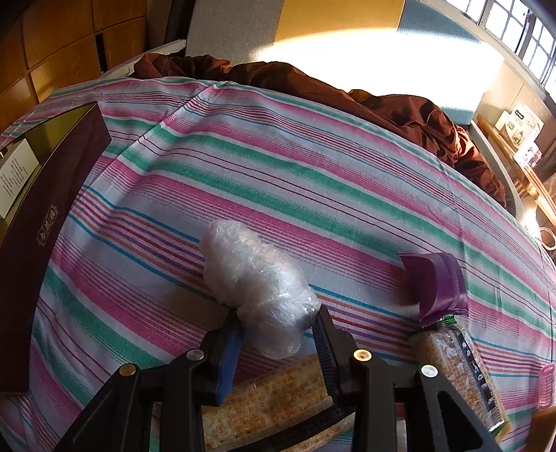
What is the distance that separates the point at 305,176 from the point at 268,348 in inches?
5.59

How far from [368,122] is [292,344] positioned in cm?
29.8

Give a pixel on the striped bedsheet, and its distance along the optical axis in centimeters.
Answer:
(320, 168), 20.0 centimeters

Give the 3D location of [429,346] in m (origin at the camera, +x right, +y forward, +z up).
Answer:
(0.097, 0.108, -0.073)

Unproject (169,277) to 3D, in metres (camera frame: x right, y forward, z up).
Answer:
(-0.066, 0.126, -0.030)

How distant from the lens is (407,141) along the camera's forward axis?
27.8 centimetres

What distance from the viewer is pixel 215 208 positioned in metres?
0.160

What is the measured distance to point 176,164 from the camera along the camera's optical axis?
0.181 meters

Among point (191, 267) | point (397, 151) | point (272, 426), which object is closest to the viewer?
point (272, 426)

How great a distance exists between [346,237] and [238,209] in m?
0.081

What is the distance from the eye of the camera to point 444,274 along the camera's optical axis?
12.7cm

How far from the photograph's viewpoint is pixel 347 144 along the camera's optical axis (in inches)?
9.24

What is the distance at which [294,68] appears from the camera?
0.940 ft

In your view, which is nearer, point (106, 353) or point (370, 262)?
point (106, 353)

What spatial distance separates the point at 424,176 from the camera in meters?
0.234

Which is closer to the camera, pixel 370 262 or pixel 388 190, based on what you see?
pixel 370 262

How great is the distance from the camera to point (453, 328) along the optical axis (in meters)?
0.117

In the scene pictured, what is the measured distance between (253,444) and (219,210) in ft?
0.475
